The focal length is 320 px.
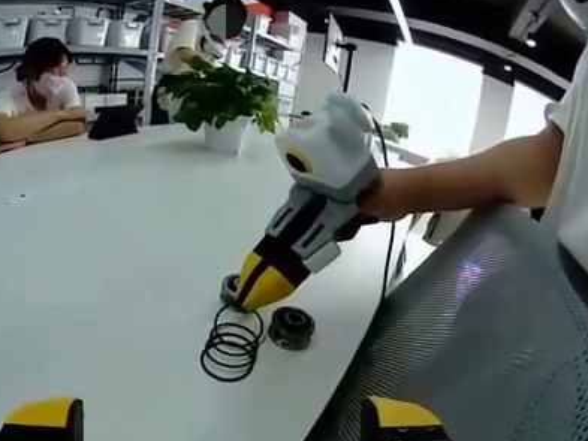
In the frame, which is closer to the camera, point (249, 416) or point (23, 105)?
point (249, 416)

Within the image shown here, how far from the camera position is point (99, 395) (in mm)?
169

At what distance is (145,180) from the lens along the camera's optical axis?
605mm

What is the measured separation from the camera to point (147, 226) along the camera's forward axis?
41.8 centimetres

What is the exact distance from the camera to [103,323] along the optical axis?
0.23 meters

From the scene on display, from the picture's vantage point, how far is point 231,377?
22.3 centimetres

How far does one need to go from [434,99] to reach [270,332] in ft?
19.05

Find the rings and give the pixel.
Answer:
(234, 340)

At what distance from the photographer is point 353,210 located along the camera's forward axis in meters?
0.26

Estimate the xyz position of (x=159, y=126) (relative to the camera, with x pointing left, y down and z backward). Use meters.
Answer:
(0.593, -0.447, -1.311)

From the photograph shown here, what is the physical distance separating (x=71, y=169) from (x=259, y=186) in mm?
446

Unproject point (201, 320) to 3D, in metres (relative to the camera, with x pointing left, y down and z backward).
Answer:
(0.085, 0.093, -0.275)

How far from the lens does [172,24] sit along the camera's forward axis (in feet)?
9.15

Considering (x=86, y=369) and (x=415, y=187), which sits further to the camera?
(x=415, y=187)

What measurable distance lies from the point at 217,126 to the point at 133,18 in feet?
8.85

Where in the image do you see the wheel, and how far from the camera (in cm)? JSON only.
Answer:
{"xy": [291, 329], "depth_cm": 26.9}

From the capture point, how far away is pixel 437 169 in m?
0.32

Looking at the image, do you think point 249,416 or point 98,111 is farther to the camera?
point 98,111

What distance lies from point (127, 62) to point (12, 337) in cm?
318.4
